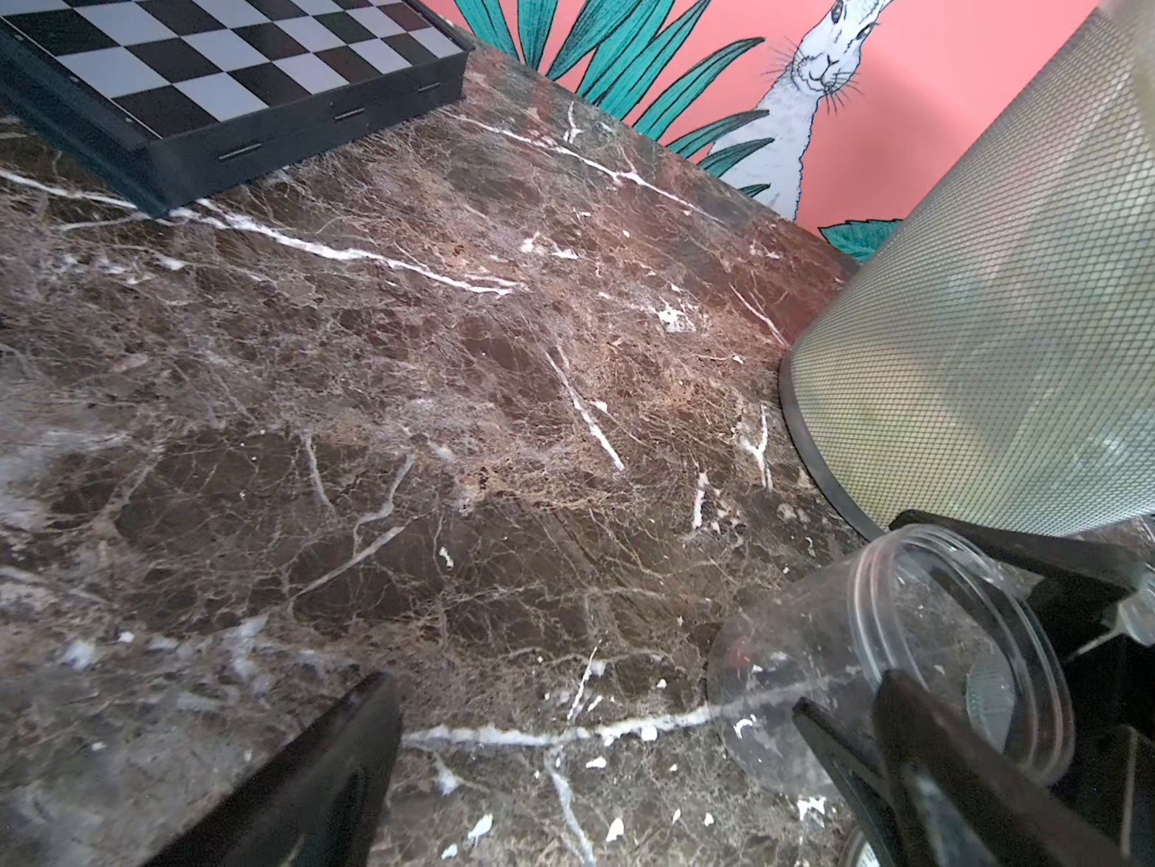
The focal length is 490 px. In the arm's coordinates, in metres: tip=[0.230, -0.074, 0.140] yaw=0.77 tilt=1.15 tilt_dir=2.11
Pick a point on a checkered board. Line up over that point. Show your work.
Checkered board: pixel (193, 64)
Going straight down, the gripper lands at: (478, 745)
Error right in the picture ~ -0.199 m
Error up in the picture ~ 0.266 m
Picture right, in the arm's axes = (cos(yaw), sin(yaw)) = (cos(0.77), sin(0.77)) = (0.718, 0.696)
Picture up, in the arm's axes = (-sin(yaw), cos(yaw)) = (-0.696, 0.718)
Move = error right * picture right + error up * picture up = -0.199 * (0.718, 0.696) + 0.266 * (-0.696, 0.718) = (-0.328, 0.052) m
New position = tip + move = (0.230, -0.074) + (-0.328, 0.052) = (-0.098, -0.022) m
Distance to move = sqrt((-0.328)**2 + 0.052**2) = 0.332 m
Lined up before the move (within 0.02 m)? 0.332 >= 0.02, so no
